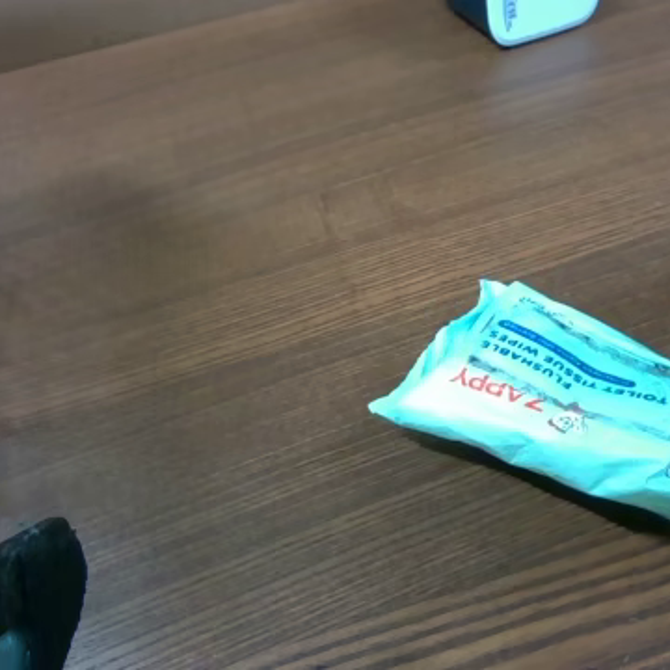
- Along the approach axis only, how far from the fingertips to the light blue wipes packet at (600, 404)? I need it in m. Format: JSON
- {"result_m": 0.088}
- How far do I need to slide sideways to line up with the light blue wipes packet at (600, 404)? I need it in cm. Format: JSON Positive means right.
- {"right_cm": 6.3}
